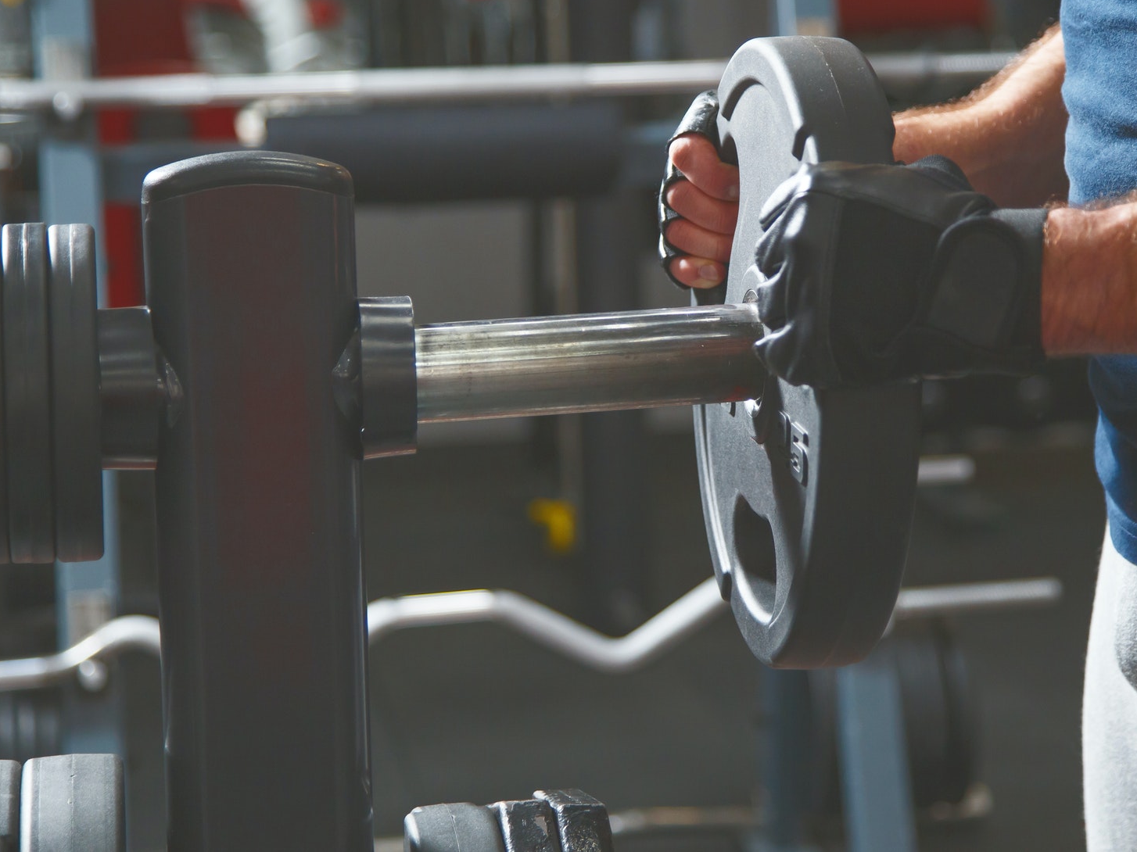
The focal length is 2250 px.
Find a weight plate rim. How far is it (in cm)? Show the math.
Location: (27, 392)
Opposite edges: (24, 223), (30, 561)
Apparent span = sqrt((30 - 24)^2 + (561 - 223)^2) = 338 px
Real span ≈ 18.5 cm
Depth = focal length * real span / apparent span = 2250 * 18.5 / 338 = 123.2 cm
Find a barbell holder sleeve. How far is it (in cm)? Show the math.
Location: (586, 363)
Opposite edges: (417, 375), (751, 350)
Apparent span = sqrt((751 - 417)^2 + (375 - 350)^2) = 335 px
Real span ≈ 19.7 cm
Depth = focal length * real span / apparent span = 2250 * 19.7 / 335 = 132.3 cm
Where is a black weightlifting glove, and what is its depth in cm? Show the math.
Location: (894, 277)
Opposite edges: (759, 270), (1038, 283)
Apparent span = sqrt((1038 - 759)^2 + (283 - 270)^2) = 279 px
Real span ≈ 15.7 cm
Depth = focal length * real span / apparent span = 2250 * 15.7 / 279 = 126.6 cm
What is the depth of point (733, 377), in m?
1.341
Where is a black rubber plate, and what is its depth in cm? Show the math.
Location: (815, 442)
Opposite edges: (792, 39), (815, 663)
Apparent span = sqrt((815 - 792)^2 + (663 - 39)^2) = 624 px
Real span ≈ 36.0 cm
Depth = focal length * real span / apparent span = 2250 * 36.0 / 624 = 129.8 cm
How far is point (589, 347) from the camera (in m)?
1.316
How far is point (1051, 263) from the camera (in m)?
1.320
